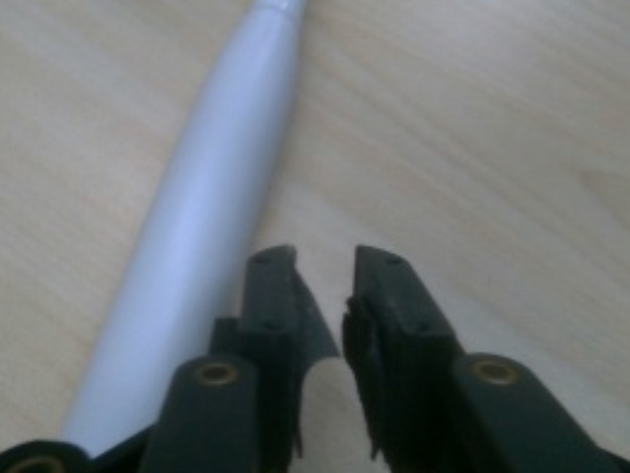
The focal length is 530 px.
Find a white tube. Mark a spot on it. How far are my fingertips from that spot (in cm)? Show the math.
Where the fingertips would meet: at (315, 283), depth: about 11.2 cm
White tube: at (184, 271), depth: about 11.4 cm
Ahead = object depth - fingertip depth = 11.4 - 11.2 = 0.2 cm
Right of the fingertips: about -2.8 cm
Down from the fingertips: about -0.2 cm
Total distance = sqrt(ahead^2 + right^2 + down^2) = sqrt(0.2^2 + (-2.8)^2 + (-0.2)^2) = 2.8 cm
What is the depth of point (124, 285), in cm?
12.5
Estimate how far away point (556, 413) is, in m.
0.061
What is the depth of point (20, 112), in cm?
15.0
